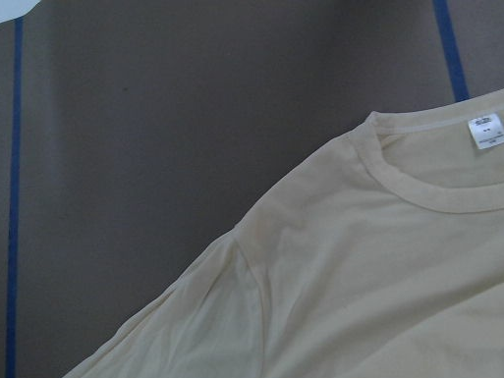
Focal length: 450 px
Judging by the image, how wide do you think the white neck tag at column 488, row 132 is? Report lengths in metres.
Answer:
0.021 metres.
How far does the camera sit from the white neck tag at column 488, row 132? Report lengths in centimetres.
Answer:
32.2 centimetres.
